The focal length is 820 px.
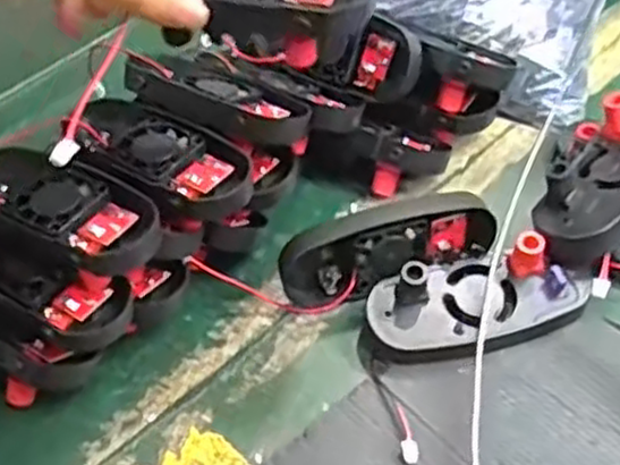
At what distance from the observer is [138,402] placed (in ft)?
1.369

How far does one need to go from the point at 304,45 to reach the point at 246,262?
0.502 feet

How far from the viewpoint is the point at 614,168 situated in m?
0.446

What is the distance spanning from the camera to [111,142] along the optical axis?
1.412 feet

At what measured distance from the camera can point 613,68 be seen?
56.6cm

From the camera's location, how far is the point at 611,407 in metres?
0.400

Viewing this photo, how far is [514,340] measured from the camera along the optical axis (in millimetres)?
414

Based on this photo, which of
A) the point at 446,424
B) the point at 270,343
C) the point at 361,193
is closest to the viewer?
the point at 446,424

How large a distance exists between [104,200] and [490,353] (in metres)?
0.205

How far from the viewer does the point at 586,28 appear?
52.9 centimetres

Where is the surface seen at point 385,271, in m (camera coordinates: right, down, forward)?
(0.040, 0.021, 0.436)

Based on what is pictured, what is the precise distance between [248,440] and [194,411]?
33 millimetres

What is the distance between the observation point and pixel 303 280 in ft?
1.459

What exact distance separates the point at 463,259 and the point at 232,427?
5.81 inches

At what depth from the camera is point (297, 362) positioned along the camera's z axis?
0.427 metres

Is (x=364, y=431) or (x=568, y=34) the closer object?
(x=364, y=431)

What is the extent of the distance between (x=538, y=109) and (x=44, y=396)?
0.343 m

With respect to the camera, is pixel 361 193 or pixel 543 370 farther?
pixel 361 193

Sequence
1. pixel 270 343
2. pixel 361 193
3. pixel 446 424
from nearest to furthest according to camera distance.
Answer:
1. pixel 446 424
2. pixel 270 343
3. pixel 361 193

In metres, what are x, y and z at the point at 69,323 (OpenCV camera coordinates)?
(-0.117, 0.044, 0.396)

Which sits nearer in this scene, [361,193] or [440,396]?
[440,396]

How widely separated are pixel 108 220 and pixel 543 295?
220 mm

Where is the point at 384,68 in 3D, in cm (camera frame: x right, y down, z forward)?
(4.3, -9.5, 47.8)
